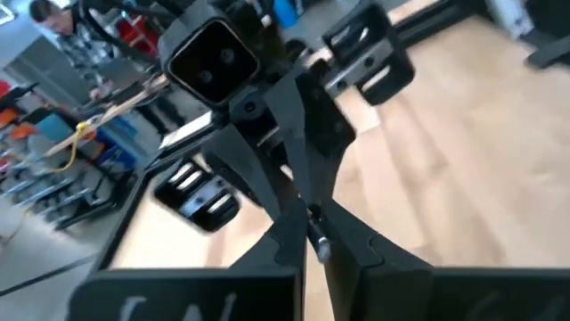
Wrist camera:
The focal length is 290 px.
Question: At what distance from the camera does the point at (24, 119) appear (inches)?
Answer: 85.7 inches

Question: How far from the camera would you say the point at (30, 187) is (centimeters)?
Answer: 264.6 centimeters

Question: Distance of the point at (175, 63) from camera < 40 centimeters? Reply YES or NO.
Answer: YES

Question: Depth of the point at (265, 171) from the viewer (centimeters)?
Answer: 14.9 centimeters

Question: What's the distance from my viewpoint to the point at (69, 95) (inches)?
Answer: 101.9 inches

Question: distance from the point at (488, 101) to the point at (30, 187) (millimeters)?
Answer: 3503 millimeters

